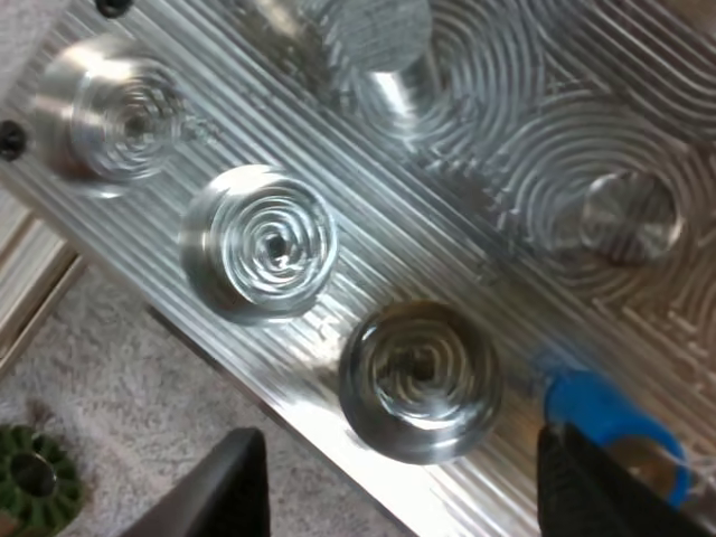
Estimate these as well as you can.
which one closer to camera, point (x=251, y=442) or point (x=85, y=213)? Answer: Point (x=251, y=442)
Between point (x=361, y=215) and point (x=74, y=286), which is at greater depth? Answer: Point (x=74, y=286)
Calculate the distance from point (x=251, y=442) to point (x=74, y=286). Roughly is fine. Spell it out. Answer: One hundred sixty-three millimetres
What distance is point (x=629, y=388) from the camera at? Roughly is fine. Spell it out. Answer: One hundred sixty-four millimetres
Let me know the depth of point (x=487, y=310). Roughly is fine. Spell it out. Answer: One hundred sixty-nine millimetres
Tell me the distance between point (x=112, y=256) and point (x=85, y=213). Roughly is fine. Spell it out. Answer: Thirteen millimetres
